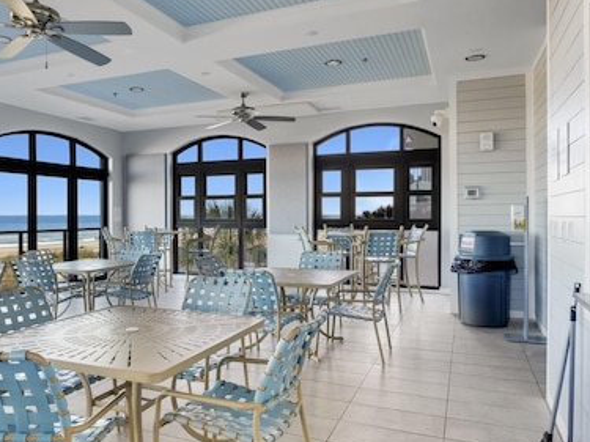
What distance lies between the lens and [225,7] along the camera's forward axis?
446 centimetres

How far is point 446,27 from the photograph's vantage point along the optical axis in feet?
15.4

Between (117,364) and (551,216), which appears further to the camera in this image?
(551,216)

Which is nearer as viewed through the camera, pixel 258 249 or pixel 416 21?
pixel 416 21

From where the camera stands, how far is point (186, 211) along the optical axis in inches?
402

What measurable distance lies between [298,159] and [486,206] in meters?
3.73

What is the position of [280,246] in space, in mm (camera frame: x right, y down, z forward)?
(-302, 475, 9216)

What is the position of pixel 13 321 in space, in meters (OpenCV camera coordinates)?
(-1.60, 0.57, 2.62)

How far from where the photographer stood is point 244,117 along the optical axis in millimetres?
7235

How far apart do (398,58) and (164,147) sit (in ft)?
18.2

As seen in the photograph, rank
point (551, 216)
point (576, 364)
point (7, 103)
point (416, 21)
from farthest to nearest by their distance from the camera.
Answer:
point (7, 103) > point (416, 21) > point (551, 216) > point (576, 364)

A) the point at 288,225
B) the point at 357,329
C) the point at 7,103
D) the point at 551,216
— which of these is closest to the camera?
the point at 551,216

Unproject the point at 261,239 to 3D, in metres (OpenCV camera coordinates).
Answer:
(-0.69, 0.37, 9.56)

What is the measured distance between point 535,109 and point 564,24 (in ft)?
9.40

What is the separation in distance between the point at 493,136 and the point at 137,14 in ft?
14.2

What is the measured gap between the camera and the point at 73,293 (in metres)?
6.92

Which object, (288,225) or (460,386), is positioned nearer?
(460,386)

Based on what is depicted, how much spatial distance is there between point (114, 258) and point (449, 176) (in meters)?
5.45

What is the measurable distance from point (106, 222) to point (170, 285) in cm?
228

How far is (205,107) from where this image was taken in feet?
27.6

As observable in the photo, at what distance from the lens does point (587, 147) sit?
239 cm

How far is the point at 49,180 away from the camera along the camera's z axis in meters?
8.58

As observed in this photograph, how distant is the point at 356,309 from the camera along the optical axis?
4.68 meters
